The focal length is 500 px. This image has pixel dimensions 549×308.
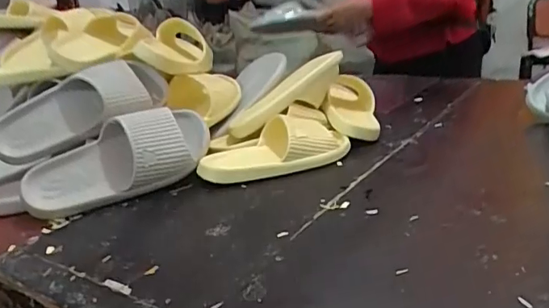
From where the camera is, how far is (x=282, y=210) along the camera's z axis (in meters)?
0.604

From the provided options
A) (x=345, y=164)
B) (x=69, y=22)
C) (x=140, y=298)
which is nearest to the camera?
(x=140, y=298)

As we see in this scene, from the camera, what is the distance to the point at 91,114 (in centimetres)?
78.2

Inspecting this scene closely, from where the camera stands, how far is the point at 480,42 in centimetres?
185.1

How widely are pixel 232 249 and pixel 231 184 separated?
0.566 feet

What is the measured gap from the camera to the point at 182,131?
2.467ft

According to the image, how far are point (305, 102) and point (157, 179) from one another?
0.973ft

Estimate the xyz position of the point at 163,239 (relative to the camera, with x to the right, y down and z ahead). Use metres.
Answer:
(-0.129, 0.099, 0.581)

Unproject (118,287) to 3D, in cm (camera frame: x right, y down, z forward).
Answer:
(-15.7, 13.4, 50.1)

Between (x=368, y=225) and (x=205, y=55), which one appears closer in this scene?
(x=368, y=225)

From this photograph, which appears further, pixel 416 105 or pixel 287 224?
pixel 416 105

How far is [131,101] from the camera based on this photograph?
2.730 ft

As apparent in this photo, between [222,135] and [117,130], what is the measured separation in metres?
0.220

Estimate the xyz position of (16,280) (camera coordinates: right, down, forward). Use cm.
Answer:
(-27.5, 13.6, 53.2)

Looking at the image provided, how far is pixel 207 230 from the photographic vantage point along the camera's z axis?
0.588m

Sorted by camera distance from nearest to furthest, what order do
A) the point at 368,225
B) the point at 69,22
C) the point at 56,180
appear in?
the point at 368,225 < the point at 56,180 < the point at 69,22

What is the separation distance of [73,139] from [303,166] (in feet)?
1.160

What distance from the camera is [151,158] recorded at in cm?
70.0

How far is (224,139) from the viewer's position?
2.891 ft

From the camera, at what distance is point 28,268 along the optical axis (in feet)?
1.811

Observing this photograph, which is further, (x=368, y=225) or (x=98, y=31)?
(x=98, y=31)

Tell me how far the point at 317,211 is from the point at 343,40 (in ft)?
4.348

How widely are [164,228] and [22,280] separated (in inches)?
6.31
